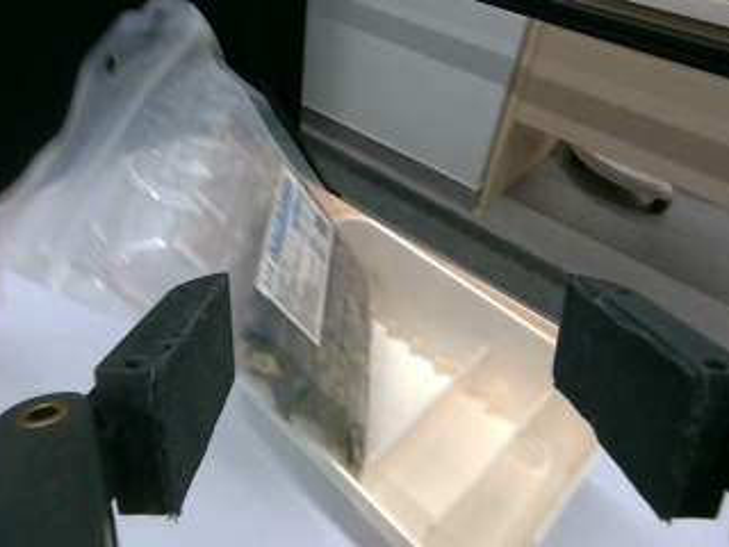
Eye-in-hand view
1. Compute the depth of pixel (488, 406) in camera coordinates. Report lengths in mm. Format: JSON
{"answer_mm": 370}
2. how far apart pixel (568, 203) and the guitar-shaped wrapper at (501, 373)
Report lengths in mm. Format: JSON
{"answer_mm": null}
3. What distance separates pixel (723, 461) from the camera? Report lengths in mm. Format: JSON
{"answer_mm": 68}
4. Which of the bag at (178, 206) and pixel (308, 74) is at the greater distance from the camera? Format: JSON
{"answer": "pixel (308, 74)"}
